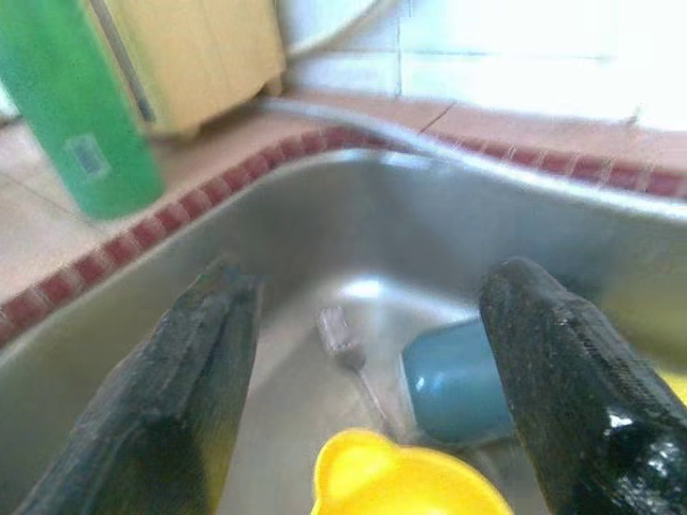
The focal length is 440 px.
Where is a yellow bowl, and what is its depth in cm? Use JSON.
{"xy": [366, 474], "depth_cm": 23.3}
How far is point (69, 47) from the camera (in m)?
0.232
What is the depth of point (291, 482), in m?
0.288
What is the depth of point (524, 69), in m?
0.306
